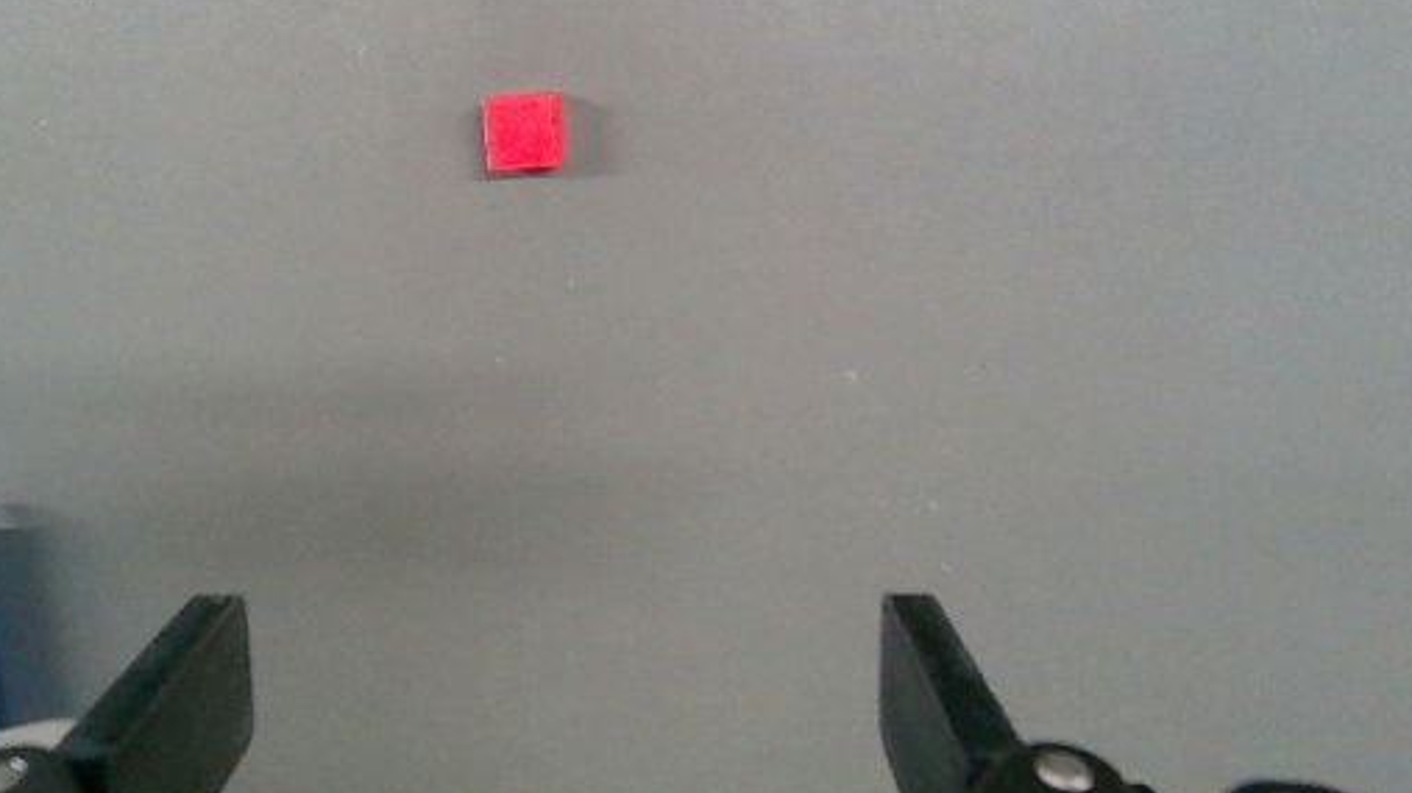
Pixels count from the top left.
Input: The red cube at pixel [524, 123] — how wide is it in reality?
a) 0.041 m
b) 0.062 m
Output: a
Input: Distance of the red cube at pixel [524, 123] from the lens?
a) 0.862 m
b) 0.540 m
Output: b
